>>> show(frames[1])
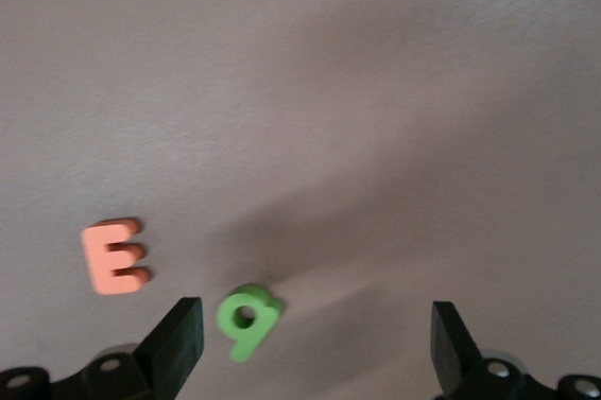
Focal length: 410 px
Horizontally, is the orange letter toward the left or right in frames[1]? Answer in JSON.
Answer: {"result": "left"}
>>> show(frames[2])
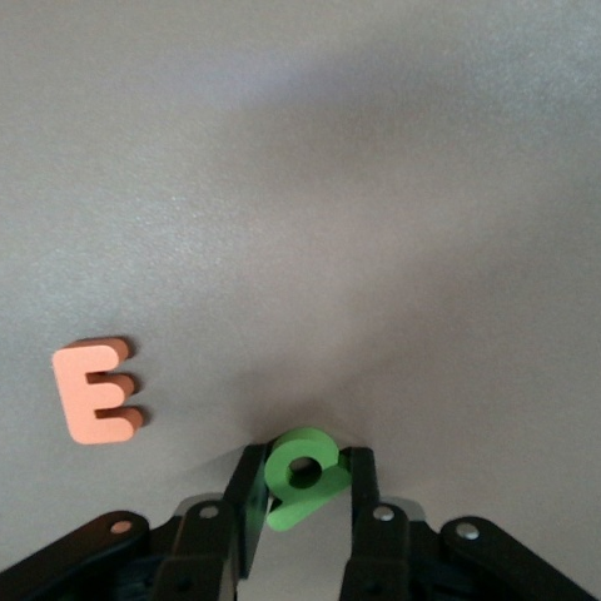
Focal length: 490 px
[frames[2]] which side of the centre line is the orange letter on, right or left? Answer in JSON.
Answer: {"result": "left"}
